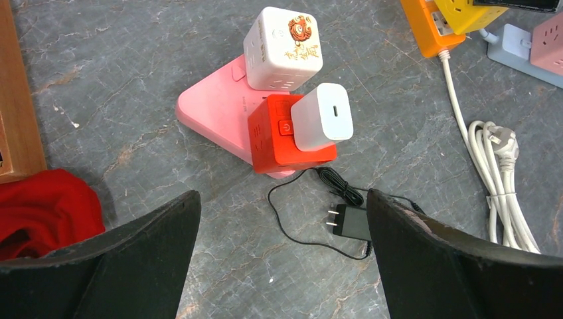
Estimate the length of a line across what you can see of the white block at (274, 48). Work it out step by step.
Real size ≈ 7.5 cm
Edge pixels: (243, 48), (320, 48)
Size in pixels = 320 − 243 = 77 px
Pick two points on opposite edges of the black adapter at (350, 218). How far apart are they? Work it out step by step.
Real size ≈ 3.3 cm
Edge pixels: (347, 237), (353, 206)
Size in pixels = √((353 − 347)² + (237 − 206)²) = 32 px
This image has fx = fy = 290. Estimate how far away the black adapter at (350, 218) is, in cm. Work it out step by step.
Depth = focal length × real size ÷ size in pixels = 290 × 3.3 ÷ 32 = 29.9 cm
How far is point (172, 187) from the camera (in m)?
0.298
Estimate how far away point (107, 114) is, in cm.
29.5
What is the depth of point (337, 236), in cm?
32.8
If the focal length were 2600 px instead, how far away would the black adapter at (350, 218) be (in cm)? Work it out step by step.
Depth = focal length × real size ÷ size in pixels = 2600 × 3.3 ÷ 32 = 268.1 cm
